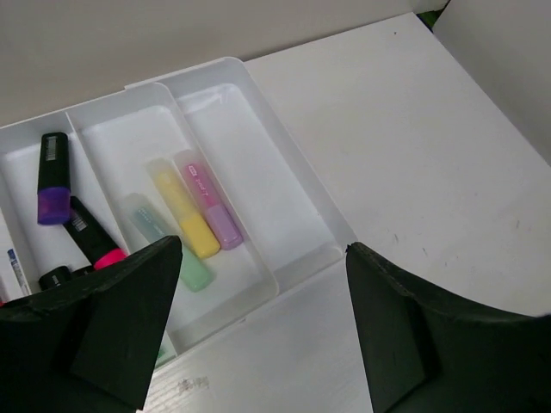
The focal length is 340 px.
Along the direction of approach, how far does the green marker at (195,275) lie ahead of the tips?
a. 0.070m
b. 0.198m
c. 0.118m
a. 0.070m
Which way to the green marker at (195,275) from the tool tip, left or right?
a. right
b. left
b. left
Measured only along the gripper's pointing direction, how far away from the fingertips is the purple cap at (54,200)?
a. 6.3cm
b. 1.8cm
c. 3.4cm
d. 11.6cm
d. 11.6cm
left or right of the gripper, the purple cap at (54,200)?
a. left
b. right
a. left
